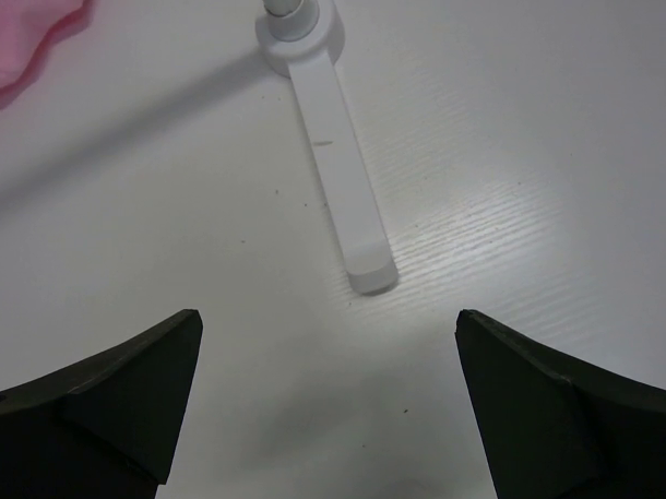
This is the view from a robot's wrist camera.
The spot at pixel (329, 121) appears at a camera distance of 11 inches.
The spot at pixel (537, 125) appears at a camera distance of 11 inches.
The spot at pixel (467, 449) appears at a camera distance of 10 inches.
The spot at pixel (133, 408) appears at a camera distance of 4 inches.
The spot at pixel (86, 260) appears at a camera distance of 12 inches.
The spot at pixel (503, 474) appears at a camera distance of 4 inches.
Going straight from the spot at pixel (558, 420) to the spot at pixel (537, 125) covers 9 inches.
